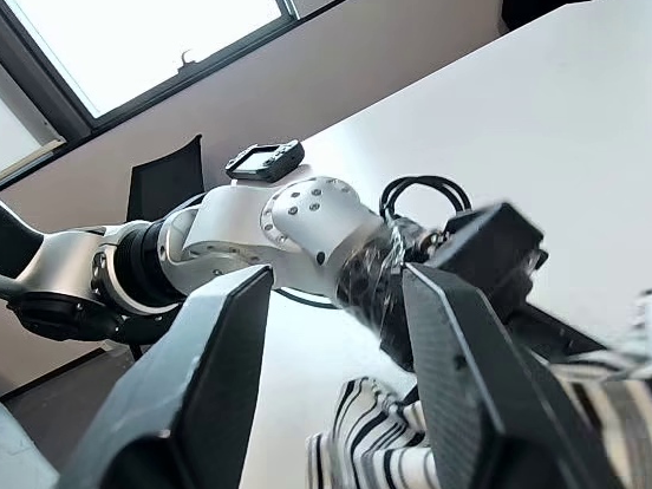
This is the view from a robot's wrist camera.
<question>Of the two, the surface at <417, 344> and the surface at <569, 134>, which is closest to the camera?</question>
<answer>The surface at <417, 344>.</answer>
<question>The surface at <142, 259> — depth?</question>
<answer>Around 247 mm.</answer>
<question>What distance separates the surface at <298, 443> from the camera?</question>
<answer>Around 230 mm.</answer>
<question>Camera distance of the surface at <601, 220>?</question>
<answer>Around 252 mm.</answer>
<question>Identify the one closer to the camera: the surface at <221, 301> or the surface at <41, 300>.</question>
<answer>The surface at <221, 301>.</answer>
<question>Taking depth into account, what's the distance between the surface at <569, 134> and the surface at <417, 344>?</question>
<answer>Around 383 mm.</answer>
